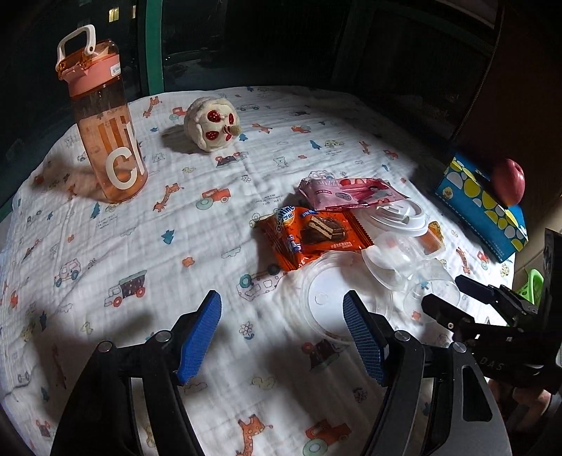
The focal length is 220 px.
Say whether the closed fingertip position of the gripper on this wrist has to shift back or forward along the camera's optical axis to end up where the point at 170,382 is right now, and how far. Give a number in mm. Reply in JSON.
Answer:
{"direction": "back", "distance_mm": 81}

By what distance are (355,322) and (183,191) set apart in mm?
250

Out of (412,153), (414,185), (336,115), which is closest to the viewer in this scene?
(414,185)

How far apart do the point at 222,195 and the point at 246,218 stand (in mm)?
48

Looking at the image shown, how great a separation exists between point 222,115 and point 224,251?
0.647ft

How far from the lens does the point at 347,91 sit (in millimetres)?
632

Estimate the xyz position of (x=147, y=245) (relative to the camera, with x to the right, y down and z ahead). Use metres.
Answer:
(-0.146, 0.007, 0.205)

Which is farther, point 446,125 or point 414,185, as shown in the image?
point 446,125

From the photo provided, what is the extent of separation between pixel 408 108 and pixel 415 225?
1.824 feet

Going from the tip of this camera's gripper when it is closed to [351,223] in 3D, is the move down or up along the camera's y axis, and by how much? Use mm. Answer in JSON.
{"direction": "up", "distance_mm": 51}

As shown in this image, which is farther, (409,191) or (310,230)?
(409,191)

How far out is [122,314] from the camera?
0.157 meters

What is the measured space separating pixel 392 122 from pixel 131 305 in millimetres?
756

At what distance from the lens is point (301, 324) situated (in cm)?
18.1

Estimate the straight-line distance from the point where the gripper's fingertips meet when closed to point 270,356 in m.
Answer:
0.071

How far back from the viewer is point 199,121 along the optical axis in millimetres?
262

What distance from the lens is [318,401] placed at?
0.462ft

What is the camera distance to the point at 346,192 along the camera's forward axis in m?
0.255

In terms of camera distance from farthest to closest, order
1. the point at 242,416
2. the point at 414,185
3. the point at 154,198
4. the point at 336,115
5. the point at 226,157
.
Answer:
the point at 336,115, the point at 414,185, the point at 226,157, the point at 154,198, the point at 242,416

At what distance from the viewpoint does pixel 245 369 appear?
152 millimetres

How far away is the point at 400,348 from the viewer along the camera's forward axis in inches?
2.55

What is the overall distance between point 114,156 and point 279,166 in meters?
0.230

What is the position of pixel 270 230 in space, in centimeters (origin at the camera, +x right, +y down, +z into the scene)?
(-1.0, -0.8, 22.8)

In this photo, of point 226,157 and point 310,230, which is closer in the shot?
point 310,230

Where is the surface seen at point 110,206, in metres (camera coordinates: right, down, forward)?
(-0.232, -0.044, 0.226)

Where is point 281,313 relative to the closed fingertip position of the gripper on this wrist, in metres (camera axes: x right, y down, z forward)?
(0.001, 0.032, 0.054)

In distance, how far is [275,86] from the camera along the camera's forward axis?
1.636 ft
